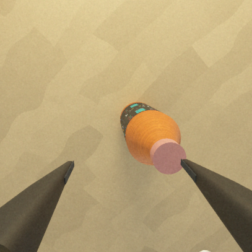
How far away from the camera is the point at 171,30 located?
1.181 ft

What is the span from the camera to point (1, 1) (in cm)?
32.6

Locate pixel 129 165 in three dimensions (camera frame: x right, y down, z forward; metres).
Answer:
(0.006, 0.077, 0.405)

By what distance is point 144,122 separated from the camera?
0.742 feet

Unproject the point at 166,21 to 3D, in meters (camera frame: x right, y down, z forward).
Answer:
(0.072, -0.183, 0.356)

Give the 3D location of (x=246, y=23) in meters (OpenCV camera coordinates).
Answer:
(0.215, -0.184, 0.369)

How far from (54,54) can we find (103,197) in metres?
0.291

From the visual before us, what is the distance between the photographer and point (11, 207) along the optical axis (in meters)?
0.086

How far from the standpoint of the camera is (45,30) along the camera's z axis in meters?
0.342

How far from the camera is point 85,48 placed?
1.159 feet

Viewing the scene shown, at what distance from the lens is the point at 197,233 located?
17.69 inches

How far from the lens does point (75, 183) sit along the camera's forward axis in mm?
403

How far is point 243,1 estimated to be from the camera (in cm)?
36.1
